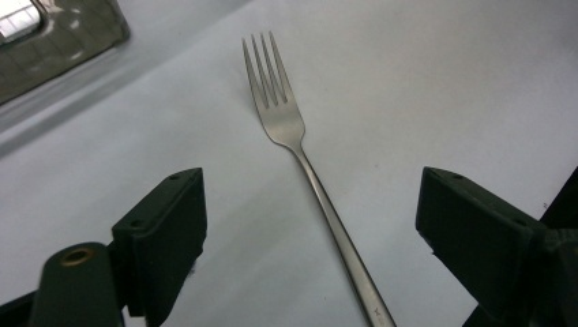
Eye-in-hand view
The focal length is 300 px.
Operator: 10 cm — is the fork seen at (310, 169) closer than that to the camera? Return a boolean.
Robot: False
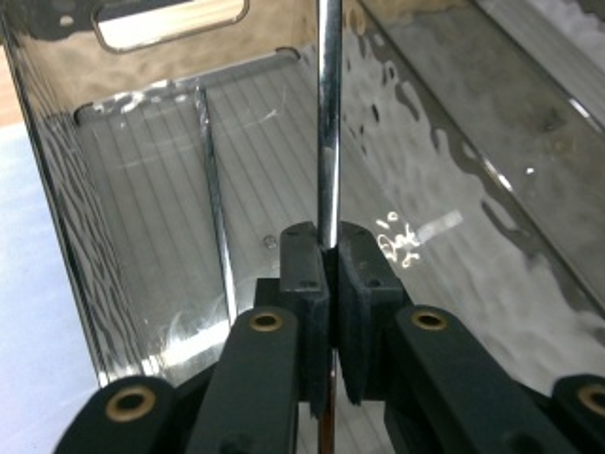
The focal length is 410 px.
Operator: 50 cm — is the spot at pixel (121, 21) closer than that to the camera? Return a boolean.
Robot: True
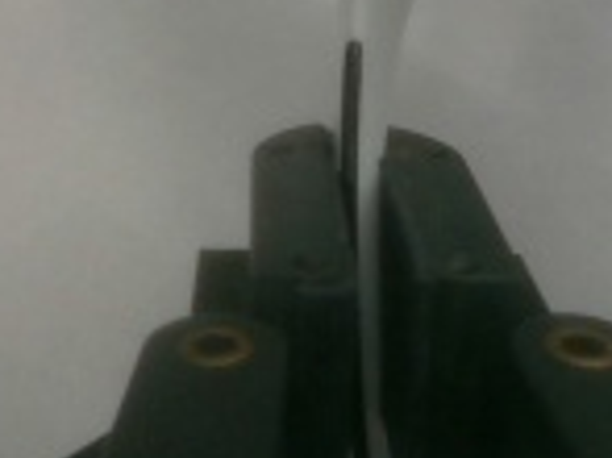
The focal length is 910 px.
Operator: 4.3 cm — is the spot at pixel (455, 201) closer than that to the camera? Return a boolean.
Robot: False
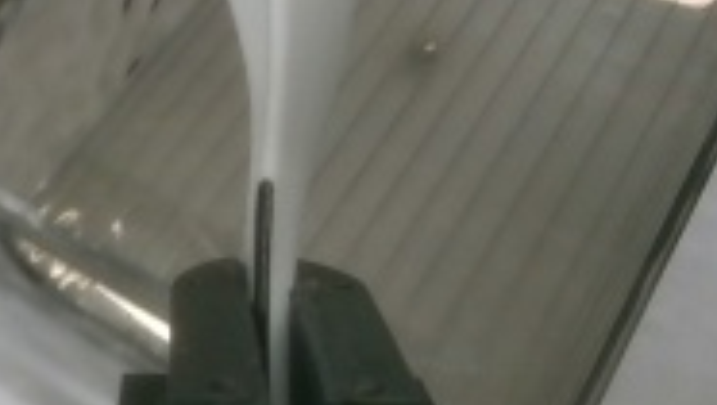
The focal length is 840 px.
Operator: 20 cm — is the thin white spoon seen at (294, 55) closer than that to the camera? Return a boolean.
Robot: True
